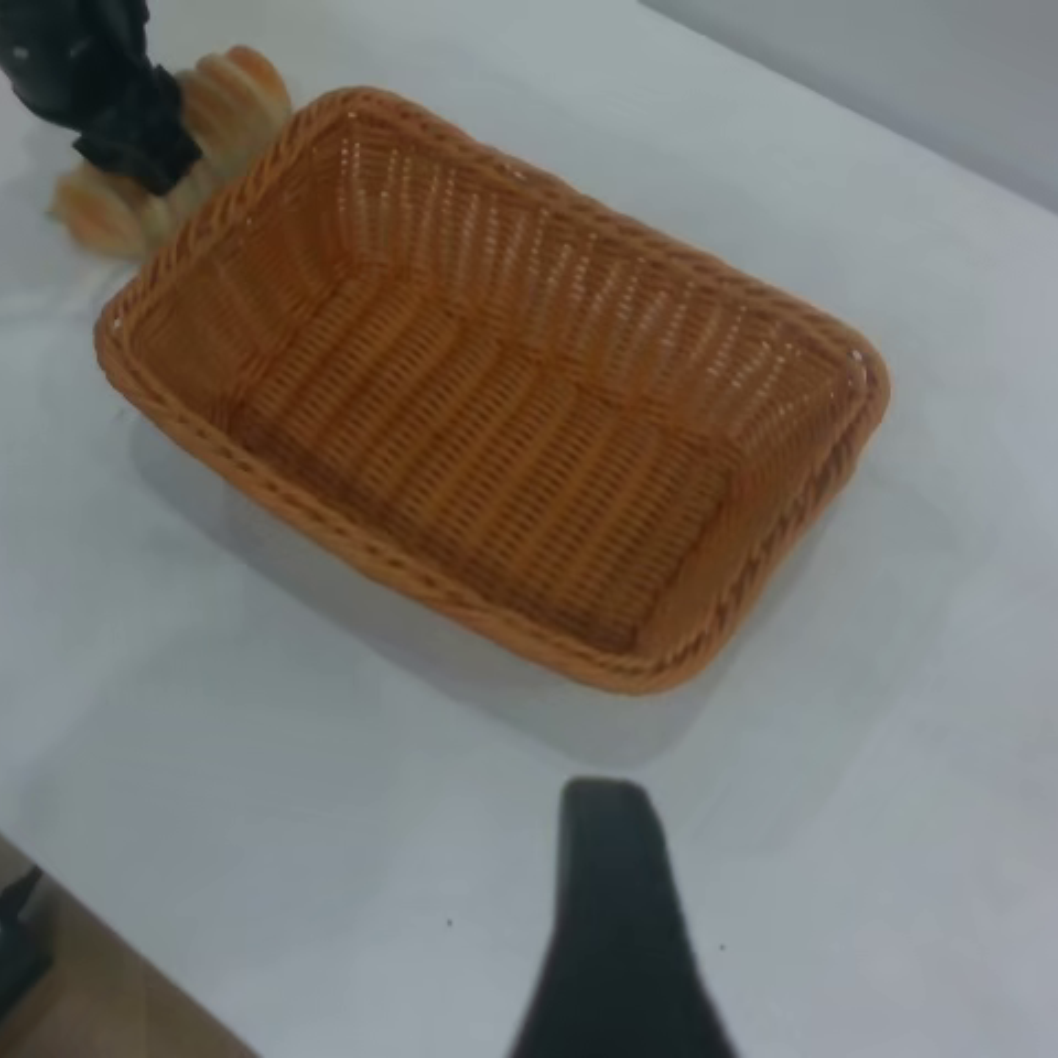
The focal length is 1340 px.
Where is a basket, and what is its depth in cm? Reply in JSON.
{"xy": [543, 417], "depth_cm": 63.6}
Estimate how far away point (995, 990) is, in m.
0.526
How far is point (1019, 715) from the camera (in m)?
0.577
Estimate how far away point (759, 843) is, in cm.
55.4
